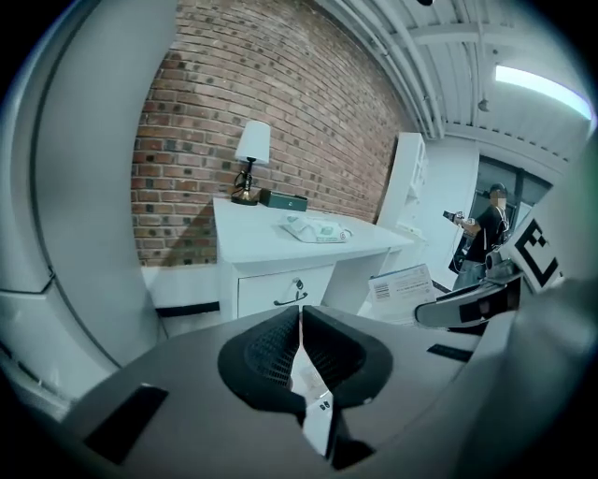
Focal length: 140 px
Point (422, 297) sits 14.1 cm from the camera.
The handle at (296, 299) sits 41.7 cm from the camera.
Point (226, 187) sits 69.9 cm from the camera.
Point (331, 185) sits 113.8 cm from the camera.
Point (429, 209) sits 207.0 cm from the camera.
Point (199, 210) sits 65.8 cm from the camera.
